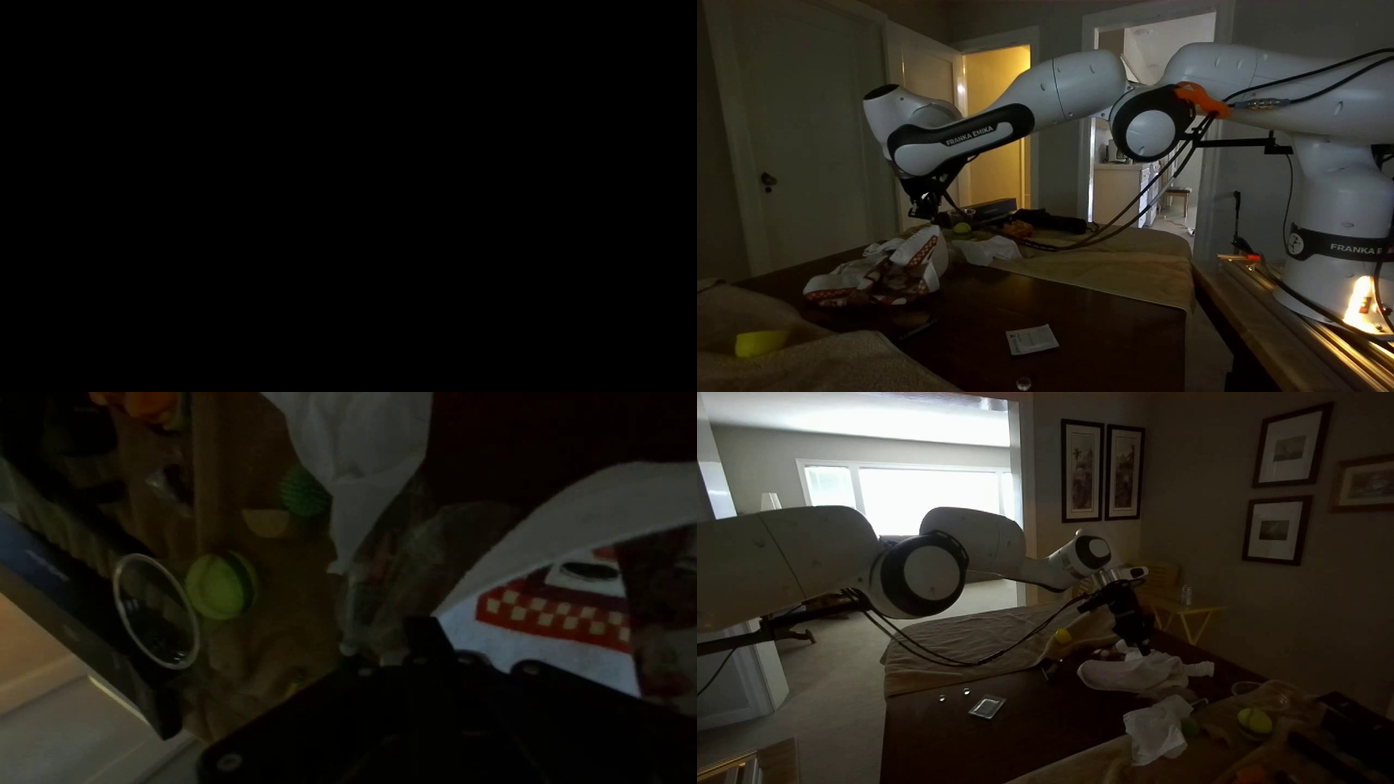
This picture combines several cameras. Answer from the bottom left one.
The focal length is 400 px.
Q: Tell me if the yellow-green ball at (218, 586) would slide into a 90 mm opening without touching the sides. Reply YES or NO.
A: YES.
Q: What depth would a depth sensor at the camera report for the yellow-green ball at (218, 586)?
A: 341 mm.
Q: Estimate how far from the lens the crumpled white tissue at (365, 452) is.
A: 251 mm.
